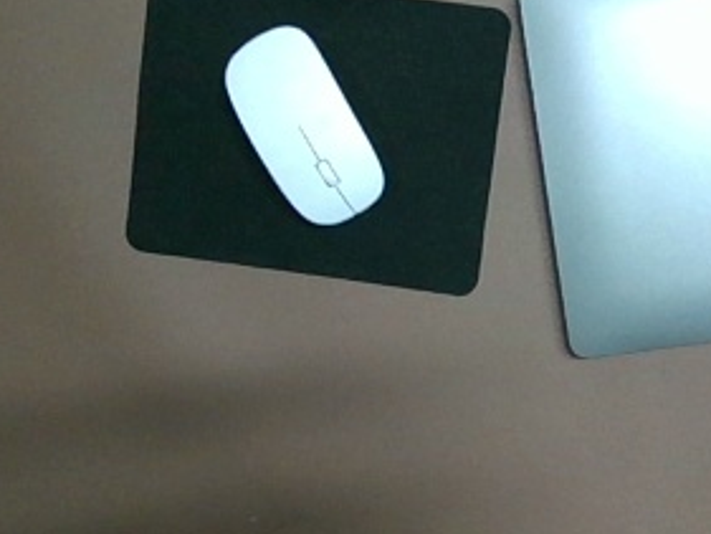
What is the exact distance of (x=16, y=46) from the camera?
23.48 inches

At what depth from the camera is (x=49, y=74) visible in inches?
23.40

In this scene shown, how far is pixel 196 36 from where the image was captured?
1.879 feet

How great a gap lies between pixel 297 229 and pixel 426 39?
13.0cm

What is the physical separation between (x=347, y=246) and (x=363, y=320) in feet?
0.14

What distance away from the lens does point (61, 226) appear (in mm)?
603

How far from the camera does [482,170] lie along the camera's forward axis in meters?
0.55

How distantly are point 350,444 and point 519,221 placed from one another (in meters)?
0.16

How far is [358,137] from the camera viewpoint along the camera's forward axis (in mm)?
544

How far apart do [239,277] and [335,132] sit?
0.10 meters

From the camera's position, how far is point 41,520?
62.8 centimetres

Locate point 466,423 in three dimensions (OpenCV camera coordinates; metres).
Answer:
(0.065, 0.091, 0.567)

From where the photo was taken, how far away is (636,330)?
1.760 ft

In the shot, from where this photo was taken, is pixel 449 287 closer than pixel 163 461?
Yes

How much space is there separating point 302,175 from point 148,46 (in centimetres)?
11.9

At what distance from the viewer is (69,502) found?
62.3 centimetres

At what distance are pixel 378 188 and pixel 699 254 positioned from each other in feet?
0.60

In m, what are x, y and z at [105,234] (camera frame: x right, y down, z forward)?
(-0.142, -0.019, 0.598)

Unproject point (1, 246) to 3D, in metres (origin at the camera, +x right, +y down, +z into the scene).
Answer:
(-0.204, -0.012, 0.613)
